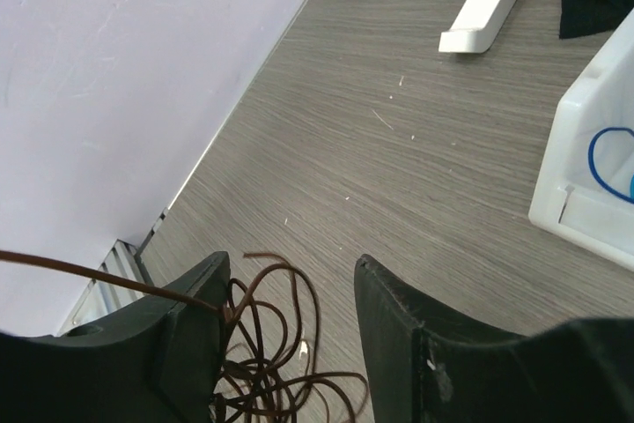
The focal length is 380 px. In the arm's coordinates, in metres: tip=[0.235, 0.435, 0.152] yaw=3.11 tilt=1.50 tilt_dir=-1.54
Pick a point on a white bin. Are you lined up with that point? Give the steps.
White bin: pixel (619, 94)
Spot straight below the gripper: (429, 340)
Offset right in the picture ≈ 0.130 m
Offset up in the picture ≈ 0.070 m
Picture right, in the arm's axes = (cos(yaw), sin(yaw)) = (cos(3.11), sin(3.11)) = (-1.000, 0.032)
Picture up, in the arm's axes = (-sin(yaw), cos(yaw)) = (-0.032, -1.000)
Move = offset right × picture right + offset up × picture up = 0.130 × (-1.000, 0.032) + 0.070 × (-0.032, -1.000) = (-0.132, -0.066) m
Target = tip + move = (0.235, 0.435) + (-0.132, -0.066) = (0.103, 0.369) m
Distance to move = √((-0.132)² + (-0.066)²) = 0.148 m
Lined up (within 0.02 m)? 0.148 ≥ 0.02, so no
